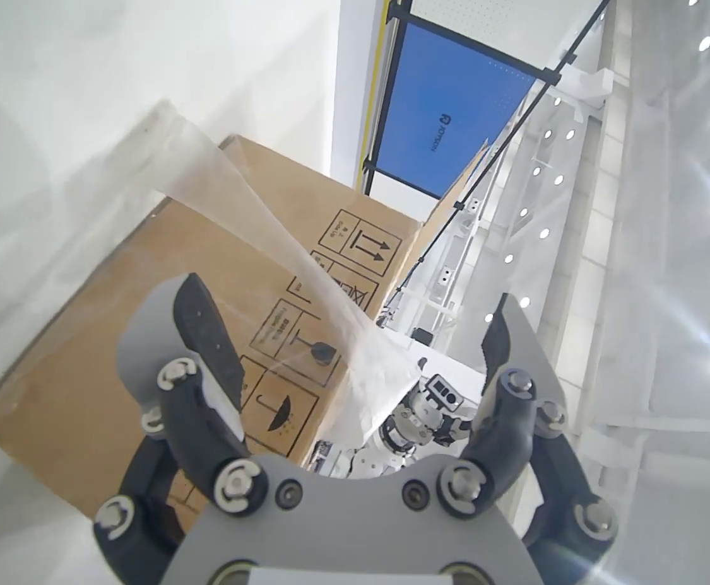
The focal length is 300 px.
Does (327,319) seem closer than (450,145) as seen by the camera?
Yes

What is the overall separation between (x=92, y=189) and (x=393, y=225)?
0.566ft

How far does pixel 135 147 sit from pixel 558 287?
273.88 inches

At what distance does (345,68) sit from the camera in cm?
172.7

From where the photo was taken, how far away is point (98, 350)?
6.10 inches

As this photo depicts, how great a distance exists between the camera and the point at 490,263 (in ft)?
21.835

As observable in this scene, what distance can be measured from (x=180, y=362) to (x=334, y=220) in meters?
0.145

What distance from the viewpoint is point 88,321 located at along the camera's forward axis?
0.524 ft

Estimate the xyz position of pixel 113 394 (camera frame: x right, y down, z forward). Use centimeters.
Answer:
(-12.2, 5.2, 14.9)

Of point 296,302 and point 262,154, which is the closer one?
point 296,302

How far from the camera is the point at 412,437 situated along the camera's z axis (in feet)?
1.548

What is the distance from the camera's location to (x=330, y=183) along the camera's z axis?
21.1cm

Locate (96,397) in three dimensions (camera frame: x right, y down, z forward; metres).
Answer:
(-0.131, 0.053, 0.147)

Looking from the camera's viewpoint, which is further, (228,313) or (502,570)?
(228,313)

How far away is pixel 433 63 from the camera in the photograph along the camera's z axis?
205.0 cm

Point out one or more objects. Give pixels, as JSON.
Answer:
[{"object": "translucent strip", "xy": [259, 214]}]

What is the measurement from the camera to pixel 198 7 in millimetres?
147

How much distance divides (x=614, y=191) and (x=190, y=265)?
753.8cm
